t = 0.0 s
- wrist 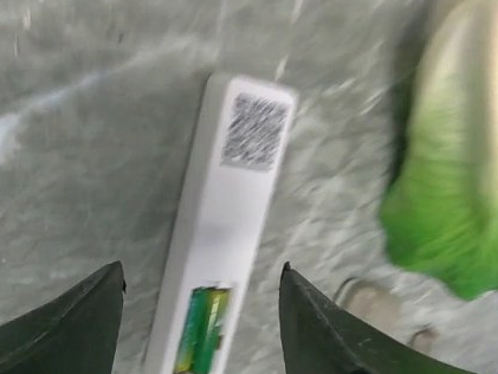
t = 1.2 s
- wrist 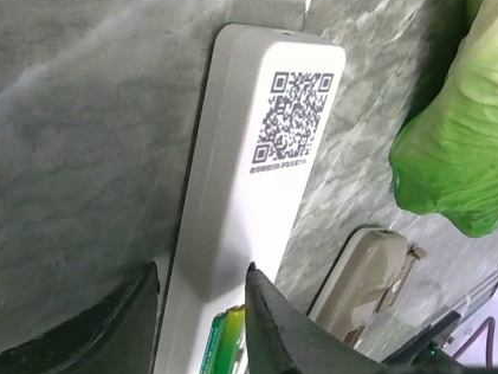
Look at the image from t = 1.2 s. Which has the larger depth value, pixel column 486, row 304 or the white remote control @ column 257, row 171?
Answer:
Pixel column 486, row 304.
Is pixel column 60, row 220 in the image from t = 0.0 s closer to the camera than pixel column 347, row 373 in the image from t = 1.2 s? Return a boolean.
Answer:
False
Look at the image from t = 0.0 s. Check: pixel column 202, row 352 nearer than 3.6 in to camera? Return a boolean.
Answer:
False
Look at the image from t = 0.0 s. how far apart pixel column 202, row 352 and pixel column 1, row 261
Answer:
3.9 in.
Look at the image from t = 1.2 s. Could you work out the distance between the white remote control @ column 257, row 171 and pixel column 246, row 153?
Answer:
0.3 in.
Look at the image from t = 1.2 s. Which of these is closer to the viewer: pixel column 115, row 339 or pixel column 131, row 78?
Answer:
Pixel column 115, row 339.
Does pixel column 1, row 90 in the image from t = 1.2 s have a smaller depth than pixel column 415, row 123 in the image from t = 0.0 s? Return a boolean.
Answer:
True
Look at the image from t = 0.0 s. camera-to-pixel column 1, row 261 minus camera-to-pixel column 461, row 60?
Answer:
-1.3 in.
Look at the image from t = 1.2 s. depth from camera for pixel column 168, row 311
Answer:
6.2 in.
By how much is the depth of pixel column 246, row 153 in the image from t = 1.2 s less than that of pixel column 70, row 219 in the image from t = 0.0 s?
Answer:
2.3 in.
